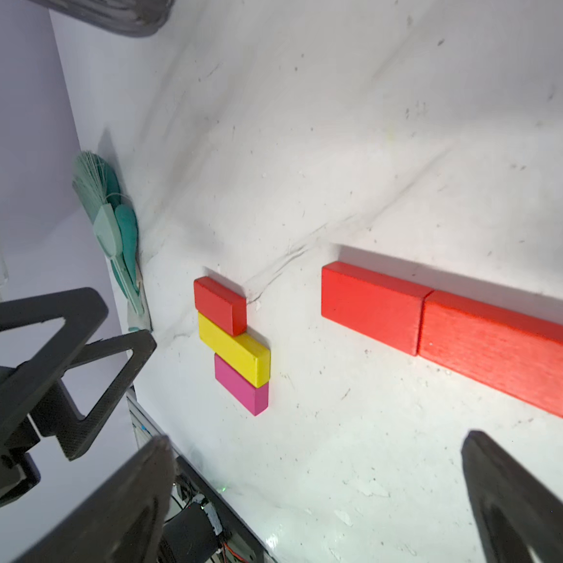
Prompt: which one closer to gripper, the magenta block @ x=254, y=398 or the red block @ x=520, y=353? Reply in plain English.
Response: Pretty sure it's the red block.

Prompt: How far ahead of the fingertips is the longer yellow block @ x=241, y=349, measured along the gripper's pointing direction? Reply in plain English.
Response: Looks like 14.8 centimetres.

Prompt: How far should the hand move laterally to line up with the orange-red block @ x=218, y=302? Reply in plain English.
Response: About 8.3 centimetres to the left.

Prompt: Left/right offset of the longer yellow block @ x=241, y=349 with respect to the end effector? Reply in plain English.
Response: Should be 6.2 centimetres to the left.

Prompt: How far does the arm still need to advance before the fingertips are even with the orange-red block @ x=218, y=302? Reply in plain English.
Response: The orange-red block @ x=218, y=302 is 17.1 centimetres ahead.

